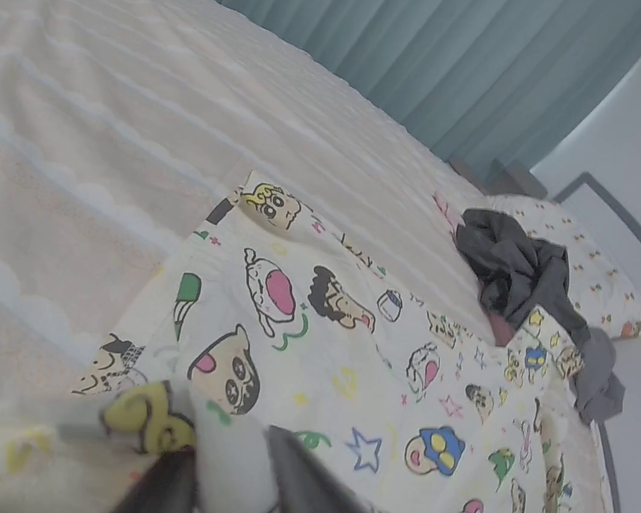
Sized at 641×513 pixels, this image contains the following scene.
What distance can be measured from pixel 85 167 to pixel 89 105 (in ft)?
0.263

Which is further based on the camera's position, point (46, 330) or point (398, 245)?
point (398, 245)

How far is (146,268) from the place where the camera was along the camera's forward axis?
146mm

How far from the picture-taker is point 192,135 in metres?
0.248

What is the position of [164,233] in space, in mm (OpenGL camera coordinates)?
(-90, 14, -166)

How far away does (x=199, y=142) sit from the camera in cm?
24.8

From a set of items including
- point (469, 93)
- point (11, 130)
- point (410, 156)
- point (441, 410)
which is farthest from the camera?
point (469, 93)

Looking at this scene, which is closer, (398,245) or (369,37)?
(398,245)

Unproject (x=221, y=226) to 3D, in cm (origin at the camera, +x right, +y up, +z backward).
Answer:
(-6.4, 2.0, -19.7)

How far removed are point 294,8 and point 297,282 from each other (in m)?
1.366

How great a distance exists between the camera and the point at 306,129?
43.2 cm

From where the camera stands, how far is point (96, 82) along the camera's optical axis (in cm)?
20.8

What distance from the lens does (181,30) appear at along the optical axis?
0.438 meters

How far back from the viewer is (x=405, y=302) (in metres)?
0.287

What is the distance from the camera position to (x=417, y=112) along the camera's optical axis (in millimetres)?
1402

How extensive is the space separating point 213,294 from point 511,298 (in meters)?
0.449

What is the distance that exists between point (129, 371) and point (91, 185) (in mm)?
117

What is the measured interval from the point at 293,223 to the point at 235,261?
58mm

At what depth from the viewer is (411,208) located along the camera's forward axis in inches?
20.27

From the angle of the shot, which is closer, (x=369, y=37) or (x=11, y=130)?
(x=11, y=130)

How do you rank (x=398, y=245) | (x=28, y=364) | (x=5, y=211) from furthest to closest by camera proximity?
(x=398, y=245) → (x=5, y=211) → (x=28, y=364)

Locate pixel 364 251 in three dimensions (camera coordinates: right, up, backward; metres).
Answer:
(0.043, 0.005, -0.312)

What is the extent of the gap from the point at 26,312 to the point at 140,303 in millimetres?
54
